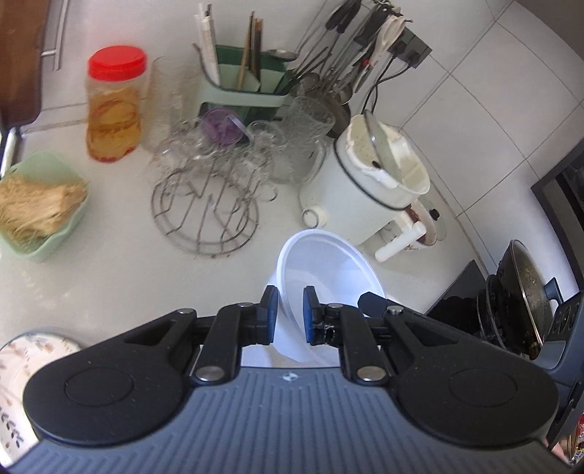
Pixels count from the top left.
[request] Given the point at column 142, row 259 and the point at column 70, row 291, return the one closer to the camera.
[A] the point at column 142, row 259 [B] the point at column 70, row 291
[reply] [B]
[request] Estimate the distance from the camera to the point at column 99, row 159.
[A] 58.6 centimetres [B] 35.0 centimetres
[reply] [B]
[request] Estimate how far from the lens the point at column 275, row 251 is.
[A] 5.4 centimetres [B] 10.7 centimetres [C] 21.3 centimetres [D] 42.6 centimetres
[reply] [D]
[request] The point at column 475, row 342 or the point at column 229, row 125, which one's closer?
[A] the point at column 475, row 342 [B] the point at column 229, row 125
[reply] [A]
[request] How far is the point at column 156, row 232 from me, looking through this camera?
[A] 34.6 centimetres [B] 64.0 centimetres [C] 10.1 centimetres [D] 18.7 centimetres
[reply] [A]
